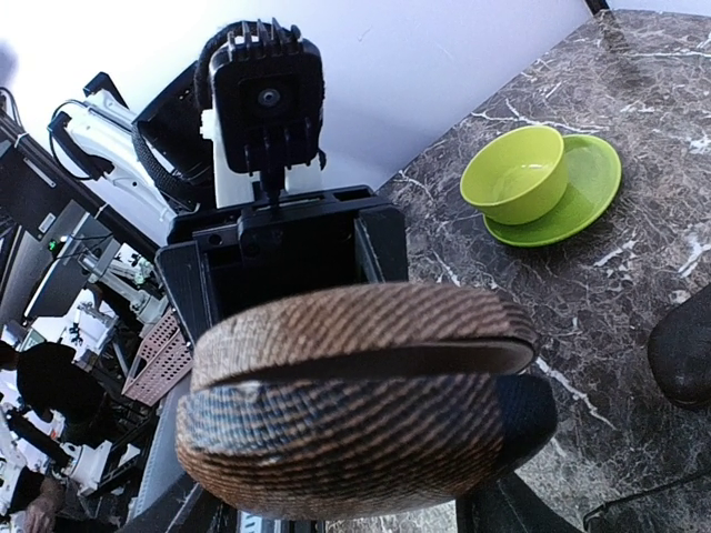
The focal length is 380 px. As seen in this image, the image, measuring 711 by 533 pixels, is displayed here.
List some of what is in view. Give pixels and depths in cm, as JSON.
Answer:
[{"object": "green bowl", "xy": [517, 167], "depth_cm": 36.5}, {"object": "green plate", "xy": [586, 195], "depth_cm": 29.1}]

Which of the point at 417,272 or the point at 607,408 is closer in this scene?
the point at 607,408

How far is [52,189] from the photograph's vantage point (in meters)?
0.718

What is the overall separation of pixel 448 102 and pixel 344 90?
0.184 m

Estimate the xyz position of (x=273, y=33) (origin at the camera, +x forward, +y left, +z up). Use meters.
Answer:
(0.107, 0.023, 0.076)

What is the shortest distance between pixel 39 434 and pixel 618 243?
1199 mm

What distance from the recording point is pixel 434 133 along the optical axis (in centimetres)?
64.7

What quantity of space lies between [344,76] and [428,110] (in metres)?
0.158

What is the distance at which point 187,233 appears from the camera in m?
0.164

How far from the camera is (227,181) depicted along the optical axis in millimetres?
199

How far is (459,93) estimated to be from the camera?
610mm

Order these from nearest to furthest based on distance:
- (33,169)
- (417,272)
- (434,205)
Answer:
(417,272) < (434,205) < (33,169)

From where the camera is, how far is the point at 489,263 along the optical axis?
349mm

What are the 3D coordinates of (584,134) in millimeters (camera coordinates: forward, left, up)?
(348, -266, 147)

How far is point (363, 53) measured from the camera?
57.2cm

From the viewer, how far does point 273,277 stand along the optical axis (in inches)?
6.75

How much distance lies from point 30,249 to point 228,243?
510.1cm

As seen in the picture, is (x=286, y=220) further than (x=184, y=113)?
No
